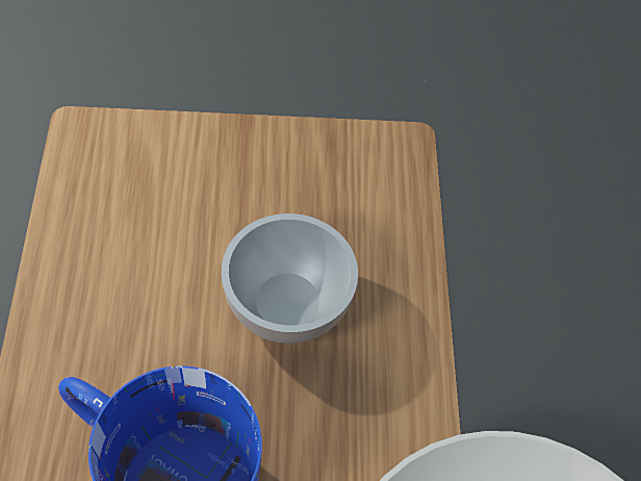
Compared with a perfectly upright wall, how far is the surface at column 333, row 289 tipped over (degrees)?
34
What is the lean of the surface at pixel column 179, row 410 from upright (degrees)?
6
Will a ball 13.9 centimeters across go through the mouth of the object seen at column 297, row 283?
No.
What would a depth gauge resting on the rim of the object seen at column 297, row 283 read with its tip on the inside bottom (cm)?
4.0
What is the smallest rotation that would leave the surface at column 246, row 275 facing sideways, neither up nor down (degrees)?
33
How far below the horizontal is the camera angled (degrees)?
58
